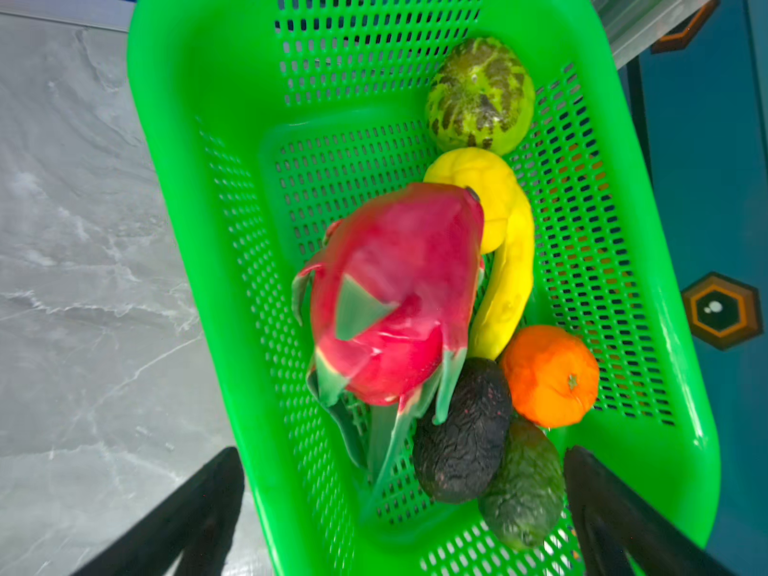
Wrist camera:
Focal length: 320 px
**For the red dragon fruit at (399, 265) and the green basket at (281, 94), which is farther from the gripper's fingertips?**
the green basket

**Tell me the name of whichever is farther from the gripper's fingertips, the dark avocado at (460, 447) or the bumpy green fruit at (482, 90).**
the bumpy green fruit

